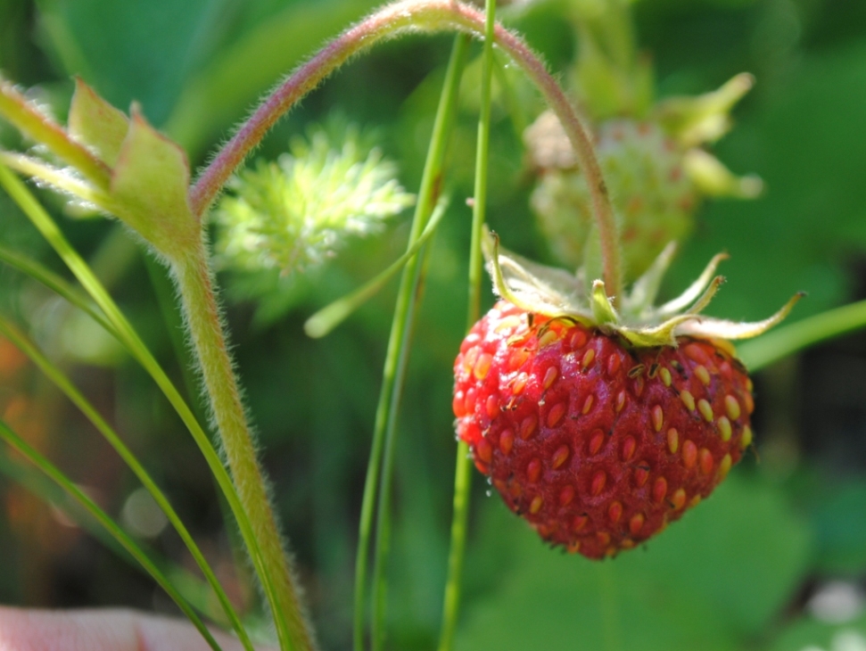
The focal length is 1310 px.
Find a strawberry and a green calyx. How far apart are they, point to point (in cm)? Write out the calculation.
Strawberry: at (602, 403), depth ≈ 5.9 cm
Green calyx: at (631, 305), depth ≈ 6.5 cm
Gap in the image plane ≈ 0.5 cm
Depth gap = 6.5 − 5.9 = 0.6 cm
Distance = √(gap in the image plane² + depth gap²) = √(0.5² + 0.6²) = 0.8 cm
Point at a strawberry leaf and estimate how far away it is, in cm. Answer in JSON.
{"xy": [153, 190], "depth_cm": 5.2}
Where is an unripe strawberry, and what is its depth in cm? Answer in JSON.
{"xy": [636, 176], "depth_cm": 8.4}
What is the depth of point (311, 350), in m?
0.110
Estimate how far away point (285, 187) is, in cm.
6.8
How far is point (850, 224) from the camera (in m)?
0.105
